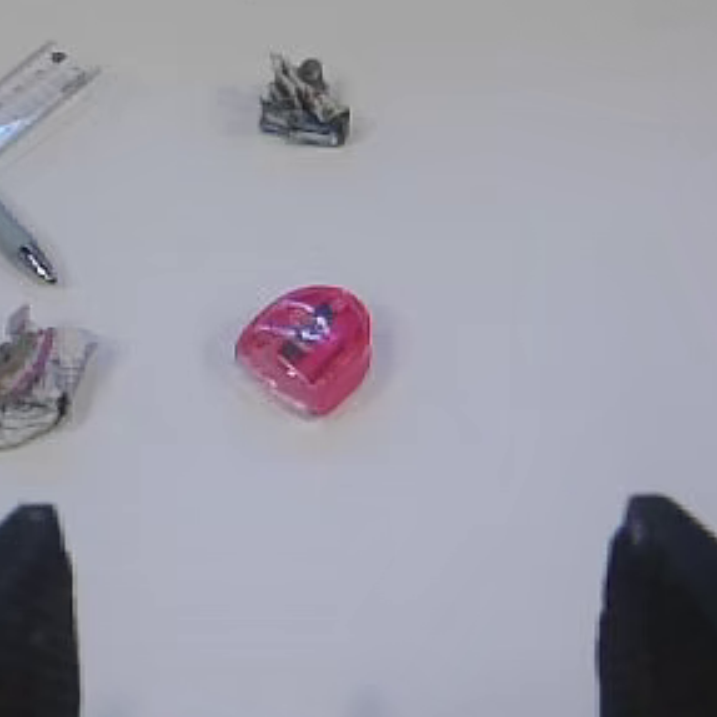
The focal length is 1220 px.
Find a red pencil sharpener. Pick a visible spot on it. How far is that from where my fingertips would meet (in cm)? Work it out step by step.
Where the fingertips would meet: at (329, 534), depth ≈ 12.1 cm
Red pencil sharpener: at (306, 348), depth ≈ 38.1 cm
Forward = object depth − fingertip depth = 38.1 − 12.1 = 26.0 cm
Right of the fingertips ≈ -1.0 cm
Down from the fingertips ≈ -0.3 cm
Total distance = √(forward² + right² + down²) = √(26.0² + (-1.0)² + (-0.3)²) = 26.0 cm
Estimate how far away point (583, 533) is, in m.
0.36
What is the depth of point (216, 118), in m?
0.47
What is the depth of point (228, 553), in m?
0.36
